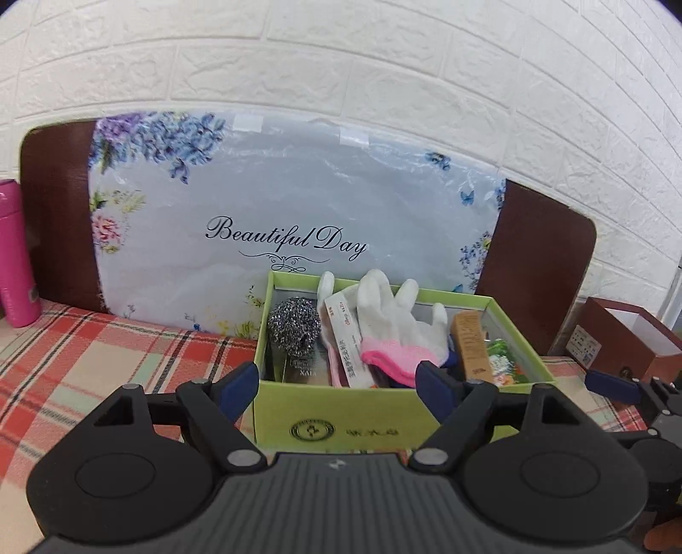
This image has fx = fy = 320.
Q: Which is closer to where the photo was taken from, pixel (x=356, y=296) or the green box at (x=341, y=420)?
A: The green box at (x=341, y=420)
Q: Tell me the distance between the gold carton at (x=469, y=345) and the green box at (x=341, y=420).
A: About 0.132 m
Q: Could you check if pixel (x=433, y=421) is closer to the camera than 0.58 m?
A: Yep
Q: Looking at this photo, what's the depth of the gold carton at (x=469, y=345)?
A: About 0.265 m
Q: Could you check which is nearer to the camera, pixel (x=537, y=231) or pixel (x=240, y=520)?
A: Pixel (x=240, y=520)
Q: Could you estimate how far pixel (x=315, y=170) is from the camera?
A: About 0.296 m
